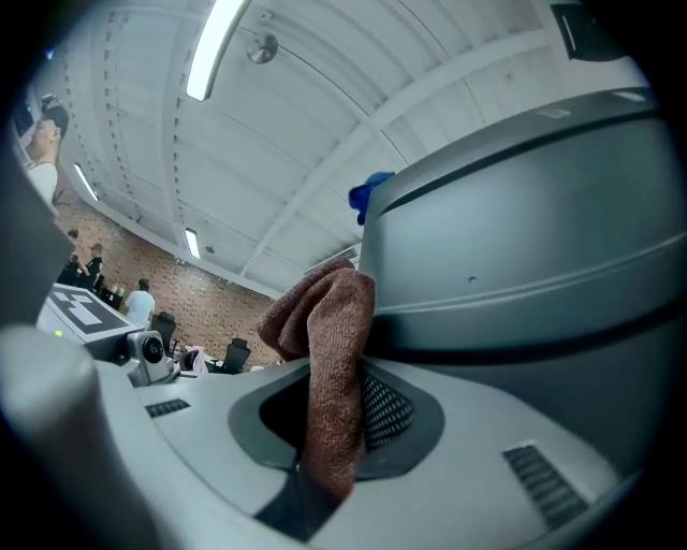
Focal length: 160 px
Distance of the reddish-brown terry cloth @ (x=327, y=353) relative to the point at (x=246, y=156)?
approx 6.4ft
What distance is the reddish-brown terry cloth @ (x=327, y=353) from the camera at?
Estimated at 0.3ft.
Need to know the nearer one: the point at (x=421, y=203) or the point at (x=246, y=156).
The point at (x=421, y=203) is closer to the camera.
At what distance from the camera does the point at (x=319, y=212) appear?
Depth: 6.2ft.
Q: distance between the point at (x=319, y=212) and the point at (x=336, y=240)?
I get 1.8ft.
Estimate how far from the lens the point at (x=221, y=155) is.
I'd say 4.0ft.
Is the point at (x=362, y=342) more distant from the camera than 0.63ft? Return a boolean.
False
